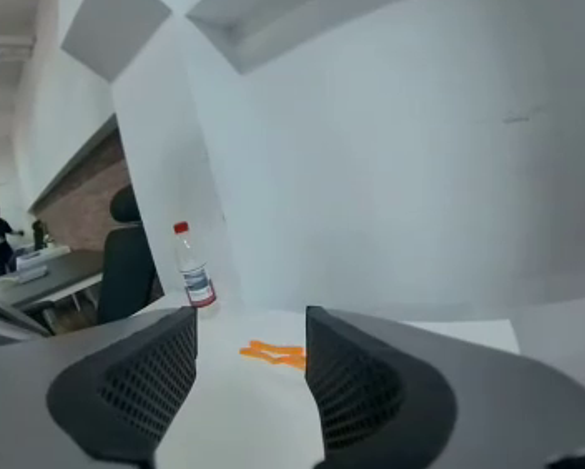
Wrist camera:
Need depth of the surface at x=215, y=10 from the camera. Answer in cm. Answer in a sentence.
The depth of the surface at x=215, y=10 is 40.8 centimeters.
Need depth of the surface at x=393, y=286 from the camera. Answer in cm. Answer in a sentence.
The depth of the surface at x=393, y=286 is 57.3 centimeters.
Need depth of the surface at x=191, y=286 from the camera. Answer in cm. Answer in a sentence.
The depth of the surface at x=191, y=286 is 49.5 centimeters.
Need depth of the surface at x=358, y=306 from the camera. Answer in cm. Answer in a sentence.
The depth of the surface at x=358, y=306 is 63.2 centimeters.
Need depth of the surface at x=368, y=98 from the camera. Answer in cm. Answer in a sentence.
The depth of the surface at x=368, y=98 is 44.9 centimeters.
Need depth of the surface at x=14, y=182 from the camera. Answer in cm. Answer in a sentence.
The depth of the surface at x=14, y=182 is 274.9 centimeters.
